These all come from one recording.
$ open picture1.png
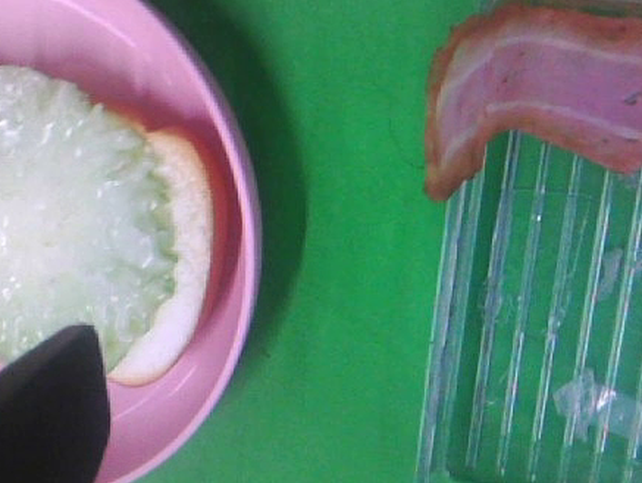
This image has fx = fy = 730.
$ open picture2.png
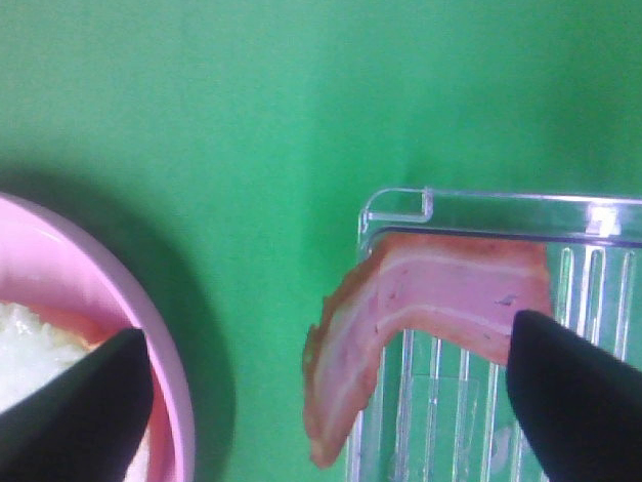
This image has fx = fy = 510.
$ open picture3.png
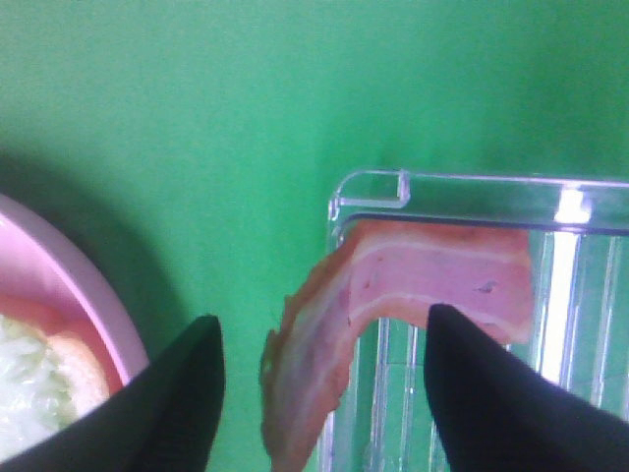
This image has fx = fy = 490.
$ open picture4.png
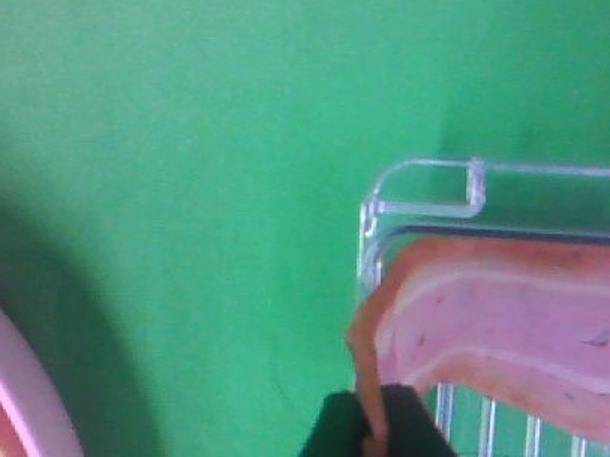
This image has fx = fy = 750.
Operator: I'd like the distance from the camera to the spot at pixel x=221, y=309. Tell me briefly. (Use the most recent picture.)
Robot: About 0.20 m.
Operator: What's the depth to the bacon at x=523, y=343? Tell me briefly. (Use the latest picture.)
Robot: Somewhere near 0.17 m.
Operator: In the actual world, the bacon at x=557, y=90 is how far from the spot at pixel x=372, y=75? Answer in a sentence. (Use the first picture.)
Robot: It's about 0.06 m.
